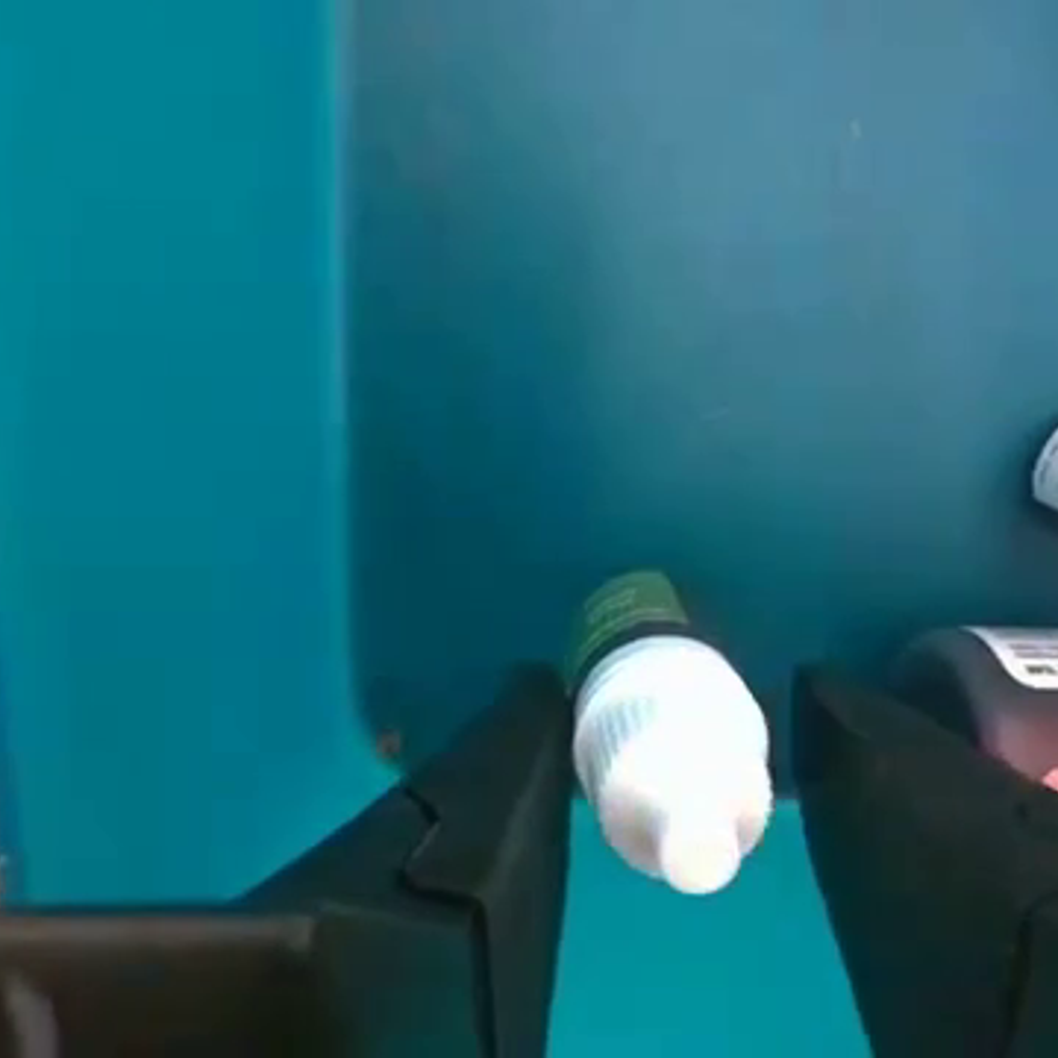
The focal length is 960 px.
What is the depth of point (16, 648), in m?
0.061
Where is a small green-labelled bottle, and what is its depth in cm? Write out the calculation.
Position in the image: (659, 733)
Endpoints: (573, 741), (763, 723)
Size in pixels = sqrt((763 - 573)**2 + (741 - 723)**2) = 191 px
Real size ~ 1.8 cm
Distance from the camera = focal length * real size / size in pixels = 960 * 1.8 / 191 = 9.0 cm
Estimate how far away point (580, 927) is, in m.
0.136
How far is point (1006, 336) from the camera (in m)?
0.121
